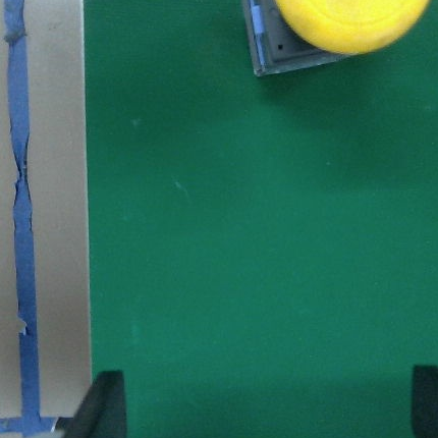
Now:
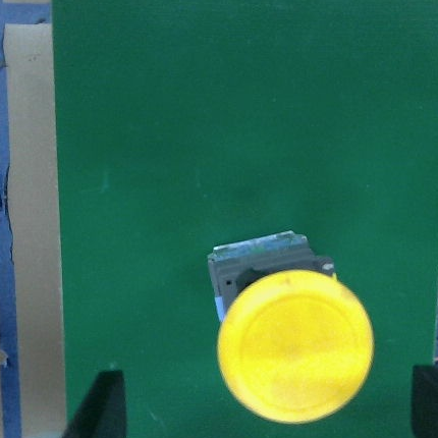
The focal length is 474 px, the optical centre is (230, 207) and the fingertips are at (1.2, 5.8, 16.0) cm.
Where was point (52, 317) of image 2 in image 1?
[72, 286]
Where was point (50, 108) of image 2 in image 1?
[72, 77]
